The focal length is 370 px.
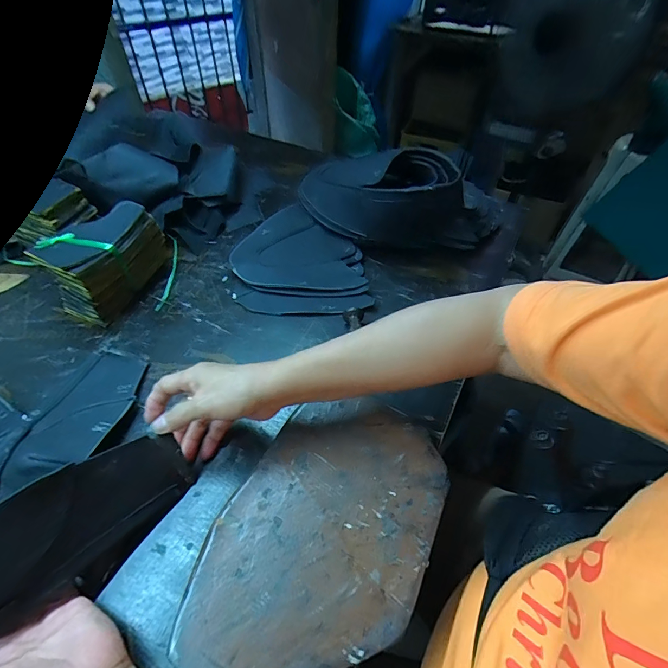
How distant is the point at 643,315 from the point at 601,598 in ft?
0.544

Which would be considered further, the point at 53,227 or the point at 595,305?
the point at 53,227

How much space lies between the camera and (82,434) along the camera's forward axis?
1.210ft

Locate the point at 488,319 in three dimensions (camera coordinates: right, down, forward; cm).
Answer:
(13.0, -1.3, 31.2)

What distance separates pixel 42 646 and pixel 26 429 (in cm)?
18.6

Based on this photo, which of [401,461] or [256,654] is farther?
[401,461]

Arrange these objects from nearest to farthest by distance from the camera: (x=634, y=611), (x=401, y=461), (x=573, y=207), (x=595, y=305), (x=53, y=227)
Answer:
(x=634, y=611) < (x=595, y=305) < (x=401, y=461) < (x=53, y=227) < (x=573, y=207)

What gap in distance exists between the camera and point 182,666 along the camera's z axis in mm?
265

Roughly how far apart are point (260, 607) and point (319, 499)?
9.2 cm

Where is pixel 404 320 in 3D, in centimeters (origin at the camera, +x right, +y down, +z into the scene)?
(6.2, -1.2, 33.0)

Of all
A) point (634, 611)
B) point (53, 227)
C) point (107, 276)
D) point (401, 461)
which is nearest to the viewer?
point (634, 611)

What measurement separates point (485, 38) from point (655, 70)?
1.993 ft

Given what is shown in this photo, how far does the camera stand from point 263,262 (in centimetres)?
56.8

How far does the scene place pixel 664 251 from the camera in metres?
1.495

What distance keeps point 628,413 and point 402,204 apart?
0.376 metres

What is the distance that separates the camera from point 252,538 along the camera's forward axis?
32.1 cm

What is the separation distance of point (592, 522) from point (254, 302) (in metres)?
0.450

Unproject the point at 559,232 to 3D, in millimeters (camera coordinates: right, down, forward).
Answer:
(957, -429, 1577)

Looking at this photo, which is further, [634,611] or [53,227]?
[53,227]

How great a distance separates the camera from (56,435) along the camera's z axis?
36.0cm

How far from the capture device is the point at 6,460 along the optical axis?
0.335 m

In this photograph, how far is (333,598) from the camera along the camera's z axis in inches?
11.56

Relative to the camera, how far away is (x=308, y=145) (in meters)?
1.929
